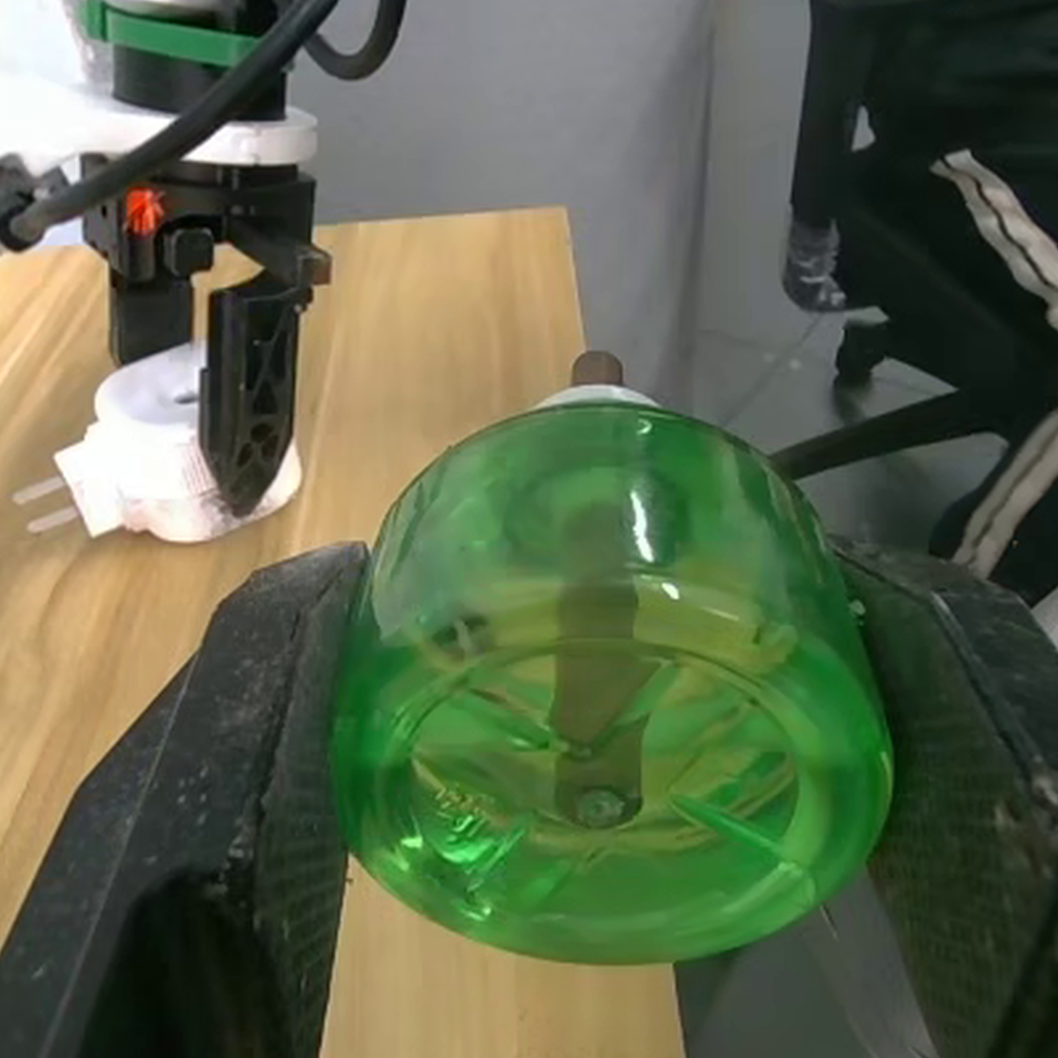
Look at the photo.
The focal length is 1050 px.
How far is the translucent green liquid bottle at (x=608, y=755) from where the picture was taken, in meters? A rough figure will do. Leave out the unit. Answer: 0.08
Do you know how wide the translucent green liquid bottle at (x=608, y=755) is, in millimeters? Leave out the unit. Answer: 39
